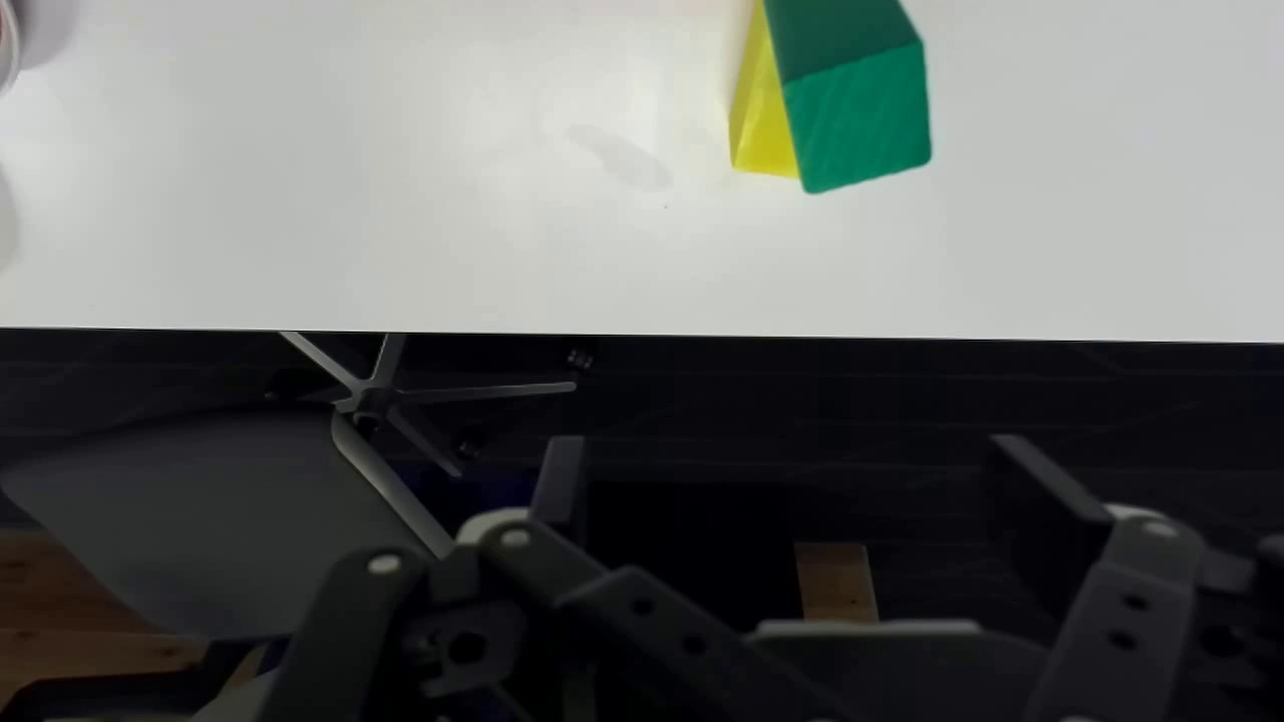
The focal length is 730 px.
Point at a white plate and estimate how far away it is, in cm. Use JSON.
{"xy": [11, 43], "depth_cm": 23.8}
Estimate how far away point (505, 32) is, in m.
0.238
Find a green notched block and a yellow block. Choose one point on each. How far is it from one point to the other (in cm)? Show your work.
Green notched block: at (849, 46), depth: about 15.7 cm
Yellow block: at (759, 121), depth: about 22.6 cm
Difference in the image plane: about 1.1 cm
Depth difference = 22.6 - 15.7 = 6.9 cm
Total distance = sqrt(difference in the image plane^2 + depth difference^2) = sqrt(1.1^2 + 6.9^2) = 7.0 cm
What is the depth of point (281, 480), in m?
0.824
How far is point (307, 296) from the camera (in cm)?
31.9
